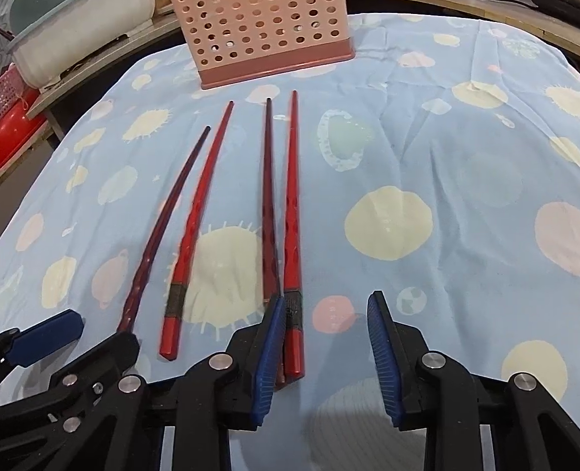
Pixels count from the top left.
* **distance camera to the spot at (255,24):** 27.3 cm
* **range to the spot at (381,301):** 10.9 cm
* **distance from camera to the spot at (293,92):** 26.9 cm
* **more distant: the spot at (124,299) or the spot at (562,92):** The spot at (562,92)
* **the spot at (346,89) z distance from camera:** 25.4 cm
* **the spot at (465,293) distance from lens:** 12.2 cm
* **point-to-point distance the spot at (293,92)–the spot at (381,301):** 22.7 cm
